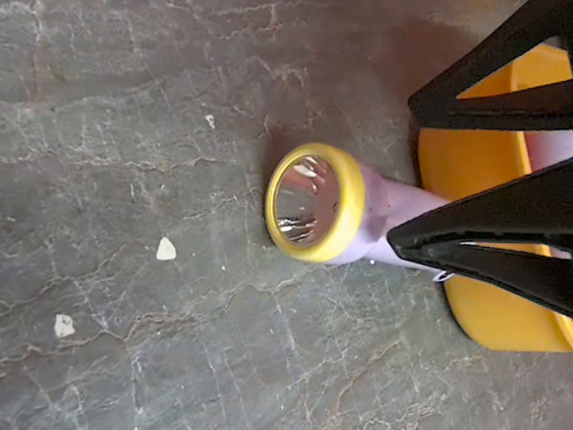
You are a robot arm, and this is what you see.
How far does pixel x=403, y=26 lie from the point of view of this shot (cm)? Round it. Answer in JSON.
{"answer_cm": 37}
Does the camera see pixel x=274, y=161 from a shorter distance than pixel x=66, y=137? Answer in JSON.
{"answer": false}
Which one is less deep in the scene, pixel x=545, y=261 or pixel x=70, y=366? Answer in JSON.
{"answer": "pixel x=70, y=366"}
